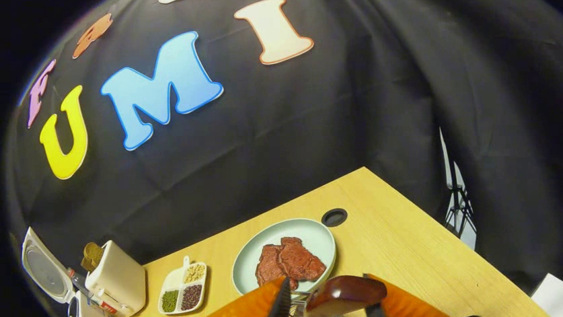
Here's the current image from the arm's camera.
**Identify the one closer to the camera: the spot at column 426, row 68 or the divided grain dish @ column 183, row 289.**
The divided grain dish @ column 183, row 289.

**depth check: the spot at column 152, row 260 vs the spot at column 451, row 239, which is farther**
The spot at column 152, row 260.

**Next, the distance between the divided grain dish @ column 183, row 289 and the spot at column 451, row 239.**
53.8 cm.

**Tell me the distance between the spot at column 422, row 159 and the spot at column 185, row 107.**
72.4 cm.

**Kindly provide the distance between the spot at column 152, row 260 and the spot at column 412, row 243.**
81.4 cm.

